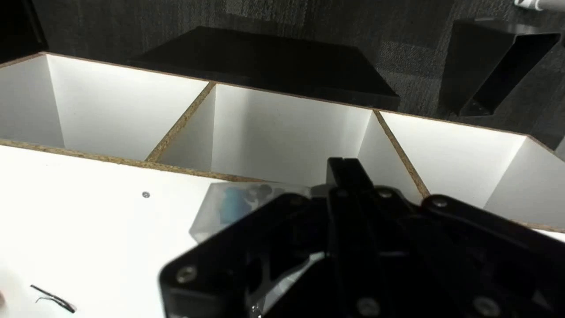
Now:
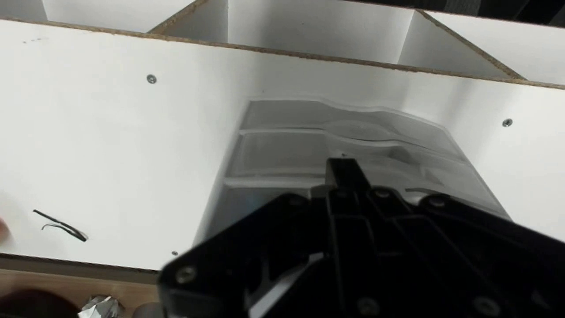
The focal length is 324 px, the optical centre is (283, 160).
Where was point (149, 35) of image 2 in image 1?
[146, 164]
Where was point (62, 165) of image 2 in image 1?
[62, 252]
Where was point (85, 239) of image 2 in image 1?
[74, 311]
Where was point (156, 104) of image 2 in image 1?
[148, 211]
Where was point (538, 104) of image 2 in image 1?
hidden
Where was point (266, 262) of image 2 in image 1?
on the gripper
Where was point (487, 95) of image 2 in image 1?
hidden
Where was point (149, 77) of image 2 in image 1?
[144, 193]
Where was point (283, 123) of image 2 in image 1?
hidden
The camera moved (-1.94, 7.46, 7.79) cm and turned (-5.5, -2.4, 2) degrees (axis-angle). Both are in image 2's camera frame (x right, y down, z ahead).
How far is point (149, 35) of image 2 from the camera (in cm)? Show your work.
Match in image 1: (146, 164)
Lens distortion: small
Corrected for the turn = (146, 164) rotated by (5.5, 2.4, -2) degrees = (161, 138)
Disparity in y = 138 − 35 = 103 px
Pixels from centre = 138 − 160 = -22 px
Depth = (focal length × move down − pixels from centre × move ahead) ÷ disparity = (324 × 7.46 − (-22) × 7.79) ÷ 103 = (2417.04 − (-171.38)) ÷ 103 = 2588.42 ÷ 103 = 25.1 cm
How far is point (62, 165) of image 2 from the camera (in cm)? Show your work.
Match in image 1: (62, 252)
Lens distortion: small
Corrected for the turn = (62, 252) rotated by (5.5, 2.4, -2) degrees = (89, 224)
Disparity in y = 224 − 165 = 59 px
Pixels from centre = 224 − 160 = 64 px
Depth = (focal length × move down − pixels from centre × move ahead) ÷ disparity = (324 × 7.46 − 64 × 7.79) ÷ 59 = (2417.04 − 498.56) ÷ 59 = 1918.48 ÷ 59 = 32.5 cm
